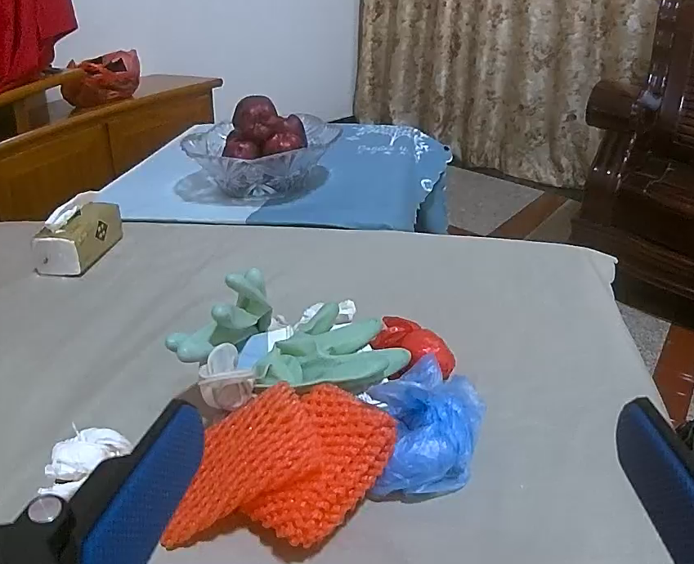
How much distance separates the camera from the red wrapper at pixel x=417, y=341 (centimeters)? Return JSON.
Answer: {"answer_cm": 41.6}
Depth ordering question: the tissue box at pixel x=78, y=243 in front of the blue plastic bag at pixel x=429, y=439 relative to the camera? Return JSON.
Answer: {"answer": false}
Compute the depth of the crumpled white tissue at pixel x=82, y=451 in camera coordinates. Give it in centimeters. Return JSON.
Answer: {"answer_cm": 32.0}
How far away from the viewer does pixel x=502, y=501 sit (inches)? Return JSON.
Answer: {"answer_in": 12.4}
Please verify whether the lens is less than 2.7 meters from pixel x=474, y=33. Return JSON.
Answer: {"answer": true}
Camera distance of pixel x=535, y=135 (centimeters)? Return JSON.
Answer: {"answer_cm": 216.6}
